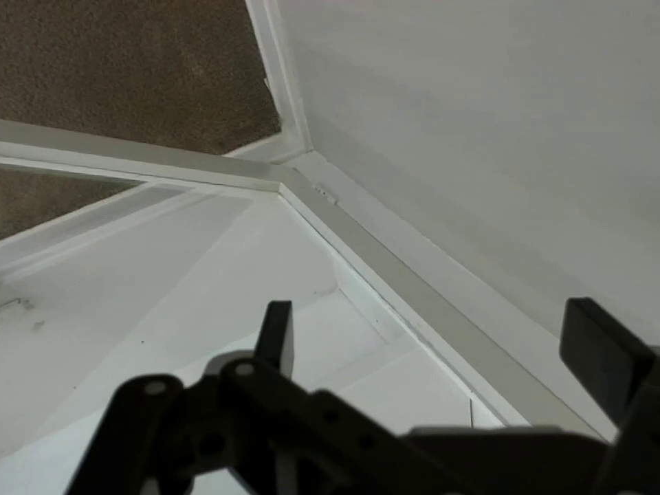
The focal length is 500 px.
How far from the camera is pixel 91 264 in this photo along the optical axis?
745mm

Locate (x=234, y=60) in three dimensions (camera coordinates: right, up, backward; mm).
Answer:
(-149, 293, -791)

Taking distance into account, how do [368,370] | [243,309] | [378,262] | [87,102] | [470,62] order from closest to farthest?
[470,62] < [368,370] < [378,262] < [87,102] < [243,309]

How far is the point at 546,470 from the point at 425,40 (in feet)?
1.370

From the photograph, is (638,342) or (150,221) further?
(150,221)

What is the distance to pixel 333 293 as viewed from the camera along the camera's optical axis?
0.982m

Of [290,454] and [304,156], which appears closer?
[290,454]

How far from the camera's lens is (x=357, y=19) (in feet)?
1.738

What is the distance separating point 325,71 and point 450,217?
27.4 centimetres

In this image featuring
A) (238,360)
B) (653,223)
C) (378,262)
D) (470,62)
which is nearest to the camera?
(238,360)

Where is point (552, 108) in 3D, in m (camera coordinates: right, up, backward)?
(0.151, 0.094, -0.341)

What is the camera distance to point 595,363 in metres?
0.139

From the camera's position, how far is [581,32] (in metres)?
0.296

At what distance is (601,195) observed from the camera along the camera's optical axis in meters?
0.335

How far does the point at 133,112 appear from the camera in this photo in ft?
2.492

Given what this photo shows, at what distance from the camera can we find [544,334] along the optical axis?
45.8cm

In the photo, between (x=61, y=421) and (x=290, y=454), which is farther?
(x=61, y=421)

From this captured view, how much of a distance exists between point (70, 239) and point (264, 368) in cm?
70.9

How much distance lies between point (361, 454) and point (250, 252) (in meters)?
0.794

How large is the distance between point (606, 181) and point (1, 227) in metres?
0.789

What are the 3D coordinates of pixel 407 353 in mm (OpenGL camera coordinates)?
(78, -108, -510)

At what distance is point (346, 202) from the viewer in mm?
699

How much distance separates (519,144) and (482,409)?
0.720 ft
